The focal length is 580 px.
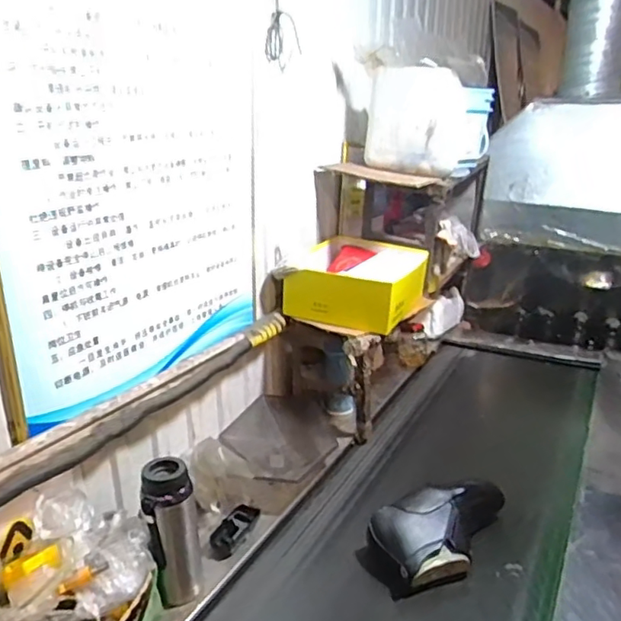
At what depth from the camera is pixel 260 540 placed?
110.1 centimetres

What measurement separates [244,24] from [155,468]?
810 millimetres

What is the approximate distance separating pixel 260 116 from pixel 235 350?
1.608 feet

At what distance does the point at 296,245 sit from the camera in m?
1.467

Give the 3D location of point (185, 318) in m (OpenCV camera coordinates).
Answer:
(-0.246, 0.015, 1.140)

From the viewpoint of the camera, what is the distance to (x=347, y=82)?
1462mm

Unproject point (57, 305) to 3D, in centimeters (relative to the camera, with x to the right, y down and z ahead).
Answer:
(-37.6, -0.8, 86.0)

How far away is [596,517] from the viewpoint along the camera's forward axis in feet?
3.580

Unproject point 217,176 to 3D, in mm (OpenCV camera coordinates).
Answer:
(-180, -259, 1128)

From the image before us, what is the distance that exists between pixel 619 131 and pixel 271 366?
1.113 metres

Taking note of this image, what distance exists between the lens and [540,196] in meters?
1.850

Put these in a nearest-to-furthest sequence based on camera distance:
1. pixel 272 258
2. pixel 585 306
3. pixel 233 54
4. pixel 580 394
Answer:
1. pixel 233 54
2. pixel 272 258
3. pixel 580 394
4. pixel 585 306

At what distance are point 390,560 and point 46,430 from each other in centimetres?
61.9

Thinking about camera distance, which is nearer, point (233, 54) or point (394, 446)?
point (233, 54)

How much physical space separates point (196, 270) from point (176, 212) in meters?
0.135

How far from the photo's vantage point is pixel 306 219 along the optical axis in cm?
148.5

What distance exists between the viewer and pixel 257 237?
1.315m

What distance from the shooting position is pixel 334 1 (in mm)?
1375

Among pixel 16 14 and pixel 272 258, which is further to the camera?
pixel 272 258

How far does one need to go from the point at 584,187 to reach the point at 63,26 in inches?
62.24

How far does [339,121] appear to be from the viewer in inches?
59.58

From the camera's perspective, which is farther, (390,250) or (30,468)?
(390,250)

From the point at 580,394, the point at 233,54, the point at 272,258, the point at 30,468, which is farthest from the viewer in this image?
the point at 580,394
